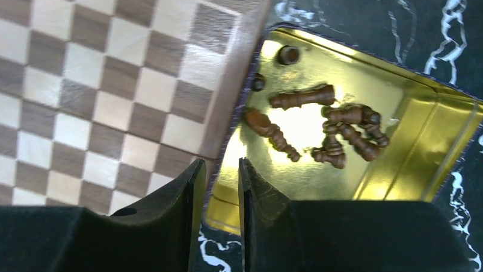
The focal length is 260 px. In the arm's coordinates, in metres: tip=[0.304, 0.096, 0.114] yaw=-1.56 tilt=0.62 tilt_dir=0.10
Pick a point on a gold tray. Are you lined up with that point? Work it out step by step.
Gold tray: pixel (441, 137)
Going straight down, the gripper lands at: (227, 137)
Gap right in the image ≈ 0.178 m
Gap up in the image ≈ -0.004 m
Image right, in the arm's axes = (cos(yaw), sin(yaw)) = (cos(-1.56), sin(-1.56)) = (0.011, -1.000)
Image up, in the arm's axes = (-sin(yaw), cos(yaw)) = (1.000, 0.011)
Move = gap right * image right + gap up * image up = 0.178 * (0.011, -1.000) + (-0.004) * (1.000, 0.011) = (-0.002, -0.178) m
Target = tip + move = (0.304, 0.096) + (-0.002, -0.178) = (0.302, -0.082) m
Length of the move = sqrt((-0.002)^2 + (-0.178)^2) = 0.178 m
Lined up (within 0.02 m)? 0.178 >= 0.02, so no
